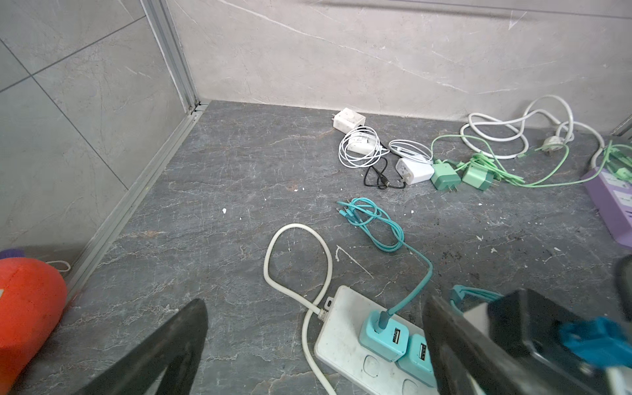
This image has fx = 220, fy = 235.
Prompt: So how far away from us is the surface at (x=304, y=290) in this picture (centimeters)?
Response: The surface at (x=304, y=290) has a depth from the camera of 30.9 cm.

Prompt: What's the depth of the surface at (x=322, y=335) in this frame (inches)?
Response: The surface at (x=322, y=335) is at a depth of 9.8 in.

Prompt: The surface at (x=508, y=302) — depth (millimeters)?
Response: The camera is separated from the surface at (x=508, y=302) by 112 mm.

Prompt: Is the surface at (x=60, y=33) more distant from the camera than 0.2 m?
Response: Yes

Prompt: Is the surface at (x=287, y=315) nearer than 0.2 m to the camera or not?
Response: No

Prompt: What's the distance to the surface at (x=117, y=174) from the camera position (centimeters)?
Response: In this image, the depth of the surface at (x=117, y=174) is roughly 43.4 cm.

